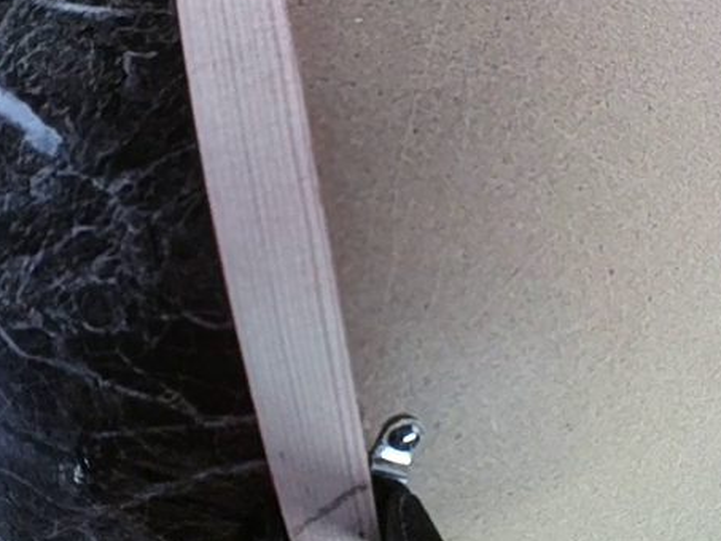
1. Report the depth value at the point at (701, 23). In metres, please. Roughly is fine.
Approx. 0.11 m
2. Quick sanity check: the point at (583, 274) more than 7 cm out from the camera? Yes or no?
Yes
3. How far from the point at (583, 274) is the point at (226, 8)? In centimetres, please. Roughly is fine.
Approx. 8 cm
